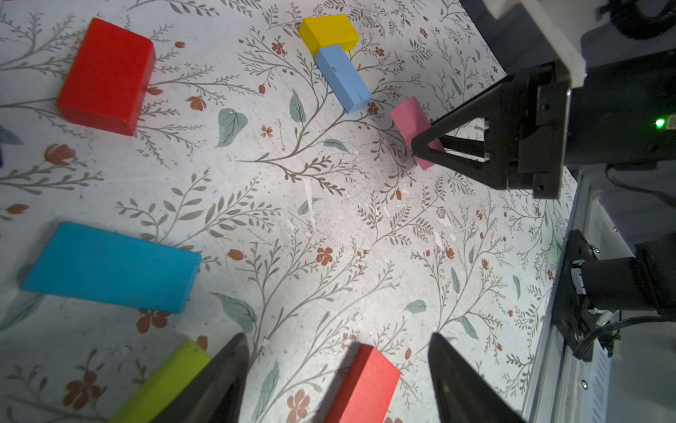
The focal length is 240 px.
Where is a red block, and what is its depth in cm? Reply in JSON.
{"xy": [365, 384], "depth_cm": 15.1}
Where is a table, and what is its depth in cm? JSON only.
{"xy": [329, 220], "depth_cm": 19.2}
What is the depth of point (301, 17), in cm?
24.6
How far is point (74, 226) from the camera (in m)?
0.11
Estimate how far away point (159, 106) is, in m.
0.16
